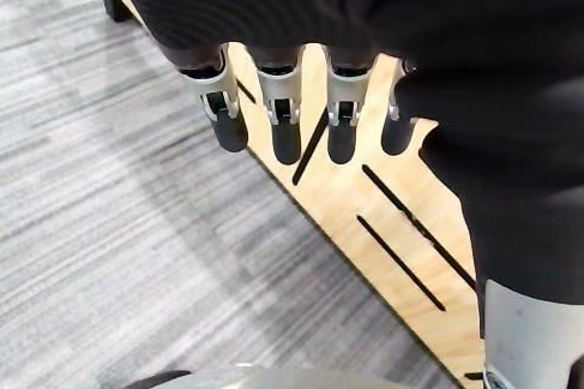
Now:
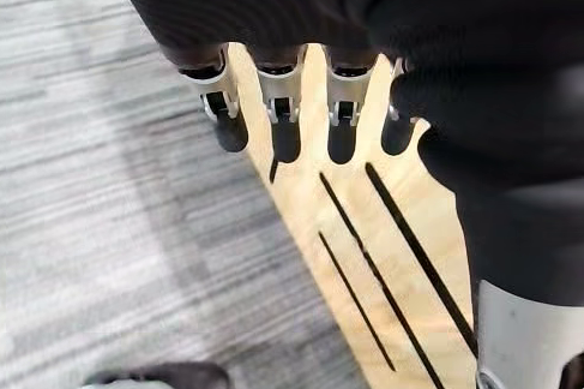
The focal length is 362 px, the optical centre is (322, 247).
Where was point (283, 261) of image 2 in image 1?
[310, 251]
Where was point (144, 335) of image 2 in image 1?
[214, 344]
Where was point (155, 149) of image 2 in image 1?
[170, 175]
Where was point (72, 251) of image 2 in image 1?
[124, 284]
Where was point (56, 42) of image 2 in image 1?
[43, 87]
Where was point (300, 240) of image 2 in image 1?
[331, 228]
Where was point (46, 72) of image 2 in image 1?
[41, 120]
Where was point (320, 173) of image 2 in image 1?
[363, 165]
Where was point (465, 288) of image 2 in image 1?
hidden
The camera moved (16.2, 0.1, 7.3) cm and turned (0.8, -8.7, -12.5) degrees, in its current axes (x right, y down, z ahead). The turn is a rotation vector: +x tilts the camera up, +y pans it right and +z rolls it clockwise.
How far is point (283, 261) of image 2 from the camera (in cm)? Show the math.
Match in image 1: (310, 251)
Lens distortion: small
With the camera's turn undone = (310, 251) rotated by (-0.8, 8.7, 12.5) degrees = (364, 259)
Shift in x = 364 - 283 = 81 px
Pixels from centre = 364 - 322 = 42 px
Depth = (focal length * move right - pixels from centre * move ahead) / shift = (362 * 16.2 - 42 * 7.3) / 81 = (5864.4 - 306.6) / 81 = 5557.8 / 81 = 68.6 cm
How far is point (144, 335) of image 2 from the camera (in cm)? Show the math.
Match in image 1: (214, 344)
Lens distortion: small
With the camera's turn undone = (214, 344) rotated by (-0.8, 8.7, 12.5) degrees = (253, 327)
Shift in x = 253 - 144 = 109 px
Pixels from centre = 253 - 322 = -69 px
Depth = (focal length * move right - pixels from centre * move ahead) / shift = (362 * 16.2 - (-69) * 7.3) / 109 = (5864.4 - (-503.7)) / 109 = 6368.1 / 109 = 58.4 cm
